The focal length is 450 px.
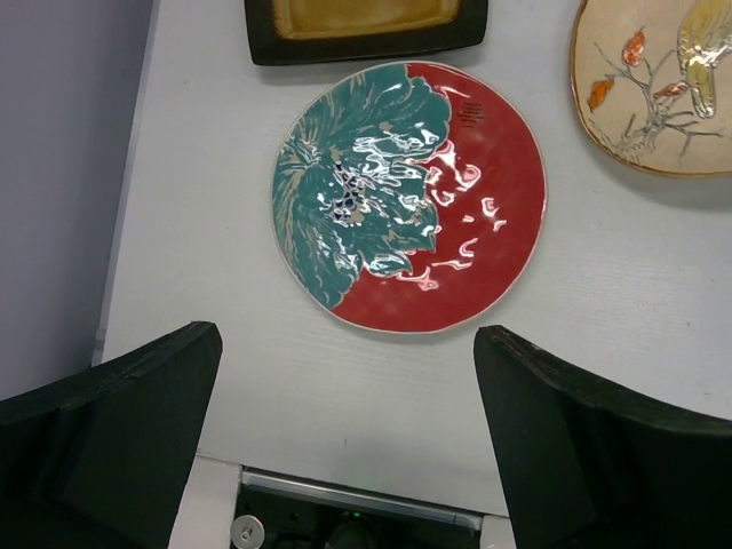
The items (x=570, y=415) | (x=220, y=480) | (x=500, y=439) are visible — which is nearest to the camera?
(x=570, y=415)

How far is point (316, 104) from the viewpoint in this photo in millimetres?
356

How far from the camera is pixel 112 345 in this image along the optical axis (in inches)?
15.75

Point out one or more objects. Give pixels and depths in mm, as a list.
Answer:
- red-teal plate [411,195]: 360 mm

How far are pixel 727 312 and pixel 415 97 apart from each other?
0.291 meters

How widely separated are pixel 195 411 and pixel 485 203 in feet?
0.923

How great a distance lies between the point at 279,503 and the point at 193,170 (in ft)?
0.971

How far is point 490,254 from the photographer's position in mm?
344

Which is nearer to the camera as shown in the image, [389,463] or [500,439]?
[500,439]

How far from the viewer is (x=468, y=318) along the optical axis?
13.37 inches

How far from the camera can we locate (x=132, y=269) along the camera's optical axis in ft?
1.311

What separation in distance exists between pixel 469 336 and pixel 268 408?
0.179 metres

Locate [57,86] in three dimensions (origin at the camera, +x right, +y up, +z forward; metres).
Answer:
(-0.255, 0.164, 0.370)

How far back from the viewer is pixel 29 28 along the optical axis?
341 millimetres

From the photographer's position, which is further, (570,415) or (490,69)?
(490,69)

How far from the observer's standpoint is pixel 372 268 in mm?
359

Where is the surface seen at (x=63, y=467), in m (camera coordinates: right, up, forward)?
(-0.049, -0.030, 0.072)

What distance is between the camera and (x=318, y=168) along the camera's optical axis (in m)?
0.365
